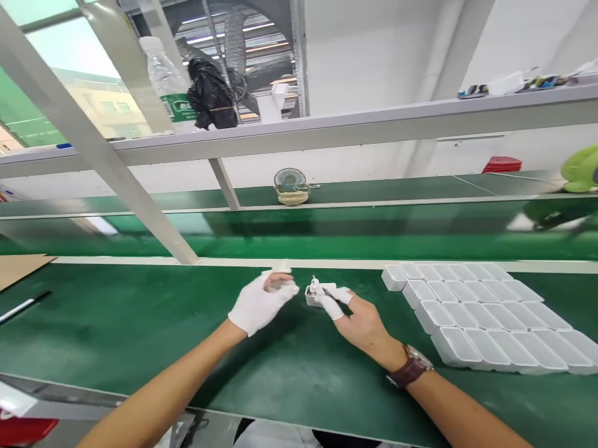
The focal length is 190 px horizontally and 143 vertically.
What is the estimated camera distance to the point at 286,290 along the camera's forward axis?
312 millimetres

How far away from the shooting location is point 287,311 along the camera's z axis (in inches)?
16.91

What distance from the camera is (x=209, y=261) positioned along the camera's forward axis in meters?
0.588

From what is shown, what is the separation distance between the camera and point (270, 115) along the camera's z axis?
15.30 inches

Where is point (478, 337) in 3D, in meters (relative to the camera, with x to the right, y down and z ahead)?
(0.286, 0.241, 0.334)

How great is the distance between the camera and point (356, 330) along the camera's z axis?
0.299 metres

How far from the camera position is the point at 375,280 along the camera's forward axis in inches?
20.23

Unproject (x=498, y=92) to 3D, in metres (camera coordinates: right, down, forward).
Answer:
(0.328, -0.287, 0.354)

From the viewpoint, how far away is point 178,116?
0.371 metres

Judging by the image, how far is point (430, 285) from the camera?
0.432 m

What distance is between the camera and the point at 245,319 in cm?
29.3
